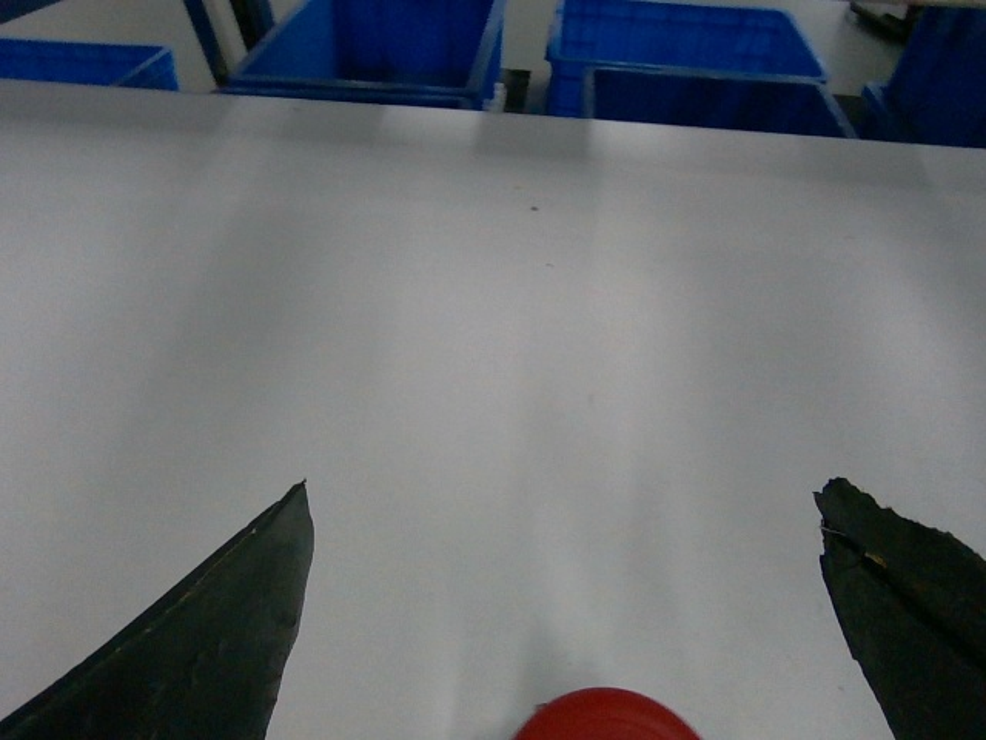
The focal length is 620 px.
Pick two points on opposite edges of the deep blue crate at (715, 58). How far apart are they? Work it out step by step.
Physical span ≈ 42.2 cm
Edge pixels: (547, 58), (818, 58)
Span in pixels = 818 − 547 = 271 px
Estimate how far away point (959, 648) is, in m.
0.07
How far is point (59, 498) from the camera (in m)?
0.20
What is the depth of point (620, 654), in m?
0.17
